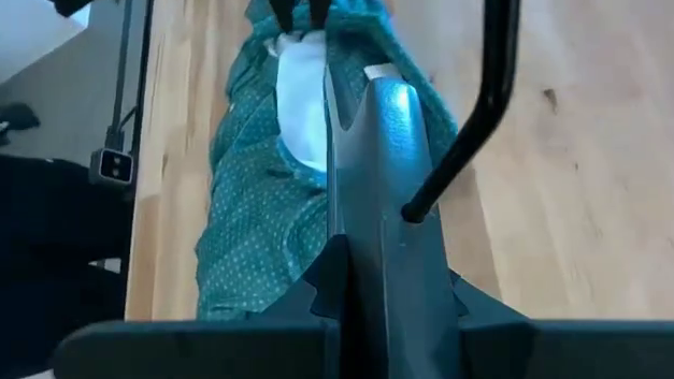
Need the farther of the surface at <611, 274> and the surface at <101, 197> from the camera.
surface at <101, 197>
Report the depth value at the surface at <495, 137>. Answer in centimeters. Digits only.
29.7
How far from the camera would you say the surface at <45, 100> is in centimeters? Digits only.
247.8
Verify: the surface at <665, 229> has smaller depth from the camera than the surface at <200, 57>. (yes/no)
yes
Along the viewing direction, how far away is the surface at <77, 81> in centimeters? Digits only.
233.6
What is the Euclidean distance between the surface at <101, 197> and the surface at <611, 274> in centimeters? Digits only.
63.8
Please compute the straight-line distance between the surface at <77, 81> and the surface at <495, 137>. Answer in centimeters. Digits only.
286.6
Measure the straight-line distance from the surface at <45, 100> to the surface at <665, 229>. Answer in centimeters. Digits only.
329.5
